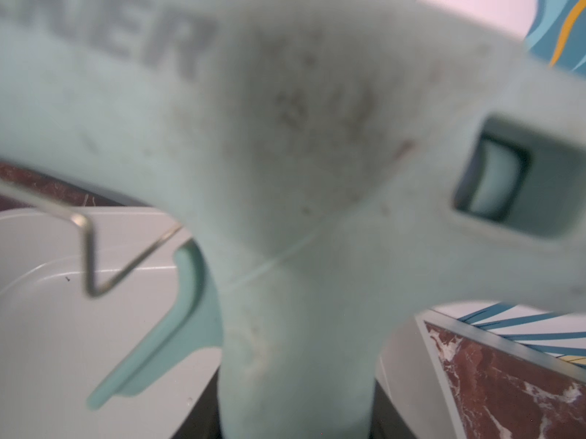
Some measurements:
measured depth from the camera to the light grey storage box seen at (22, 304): 26cm
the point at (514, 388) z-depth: 33cm
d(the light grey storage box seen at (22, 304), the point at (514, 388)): 60cm
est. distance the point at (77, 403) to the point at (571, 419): 57cm
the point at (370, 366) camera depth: 6cm
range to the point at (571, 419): 32cm
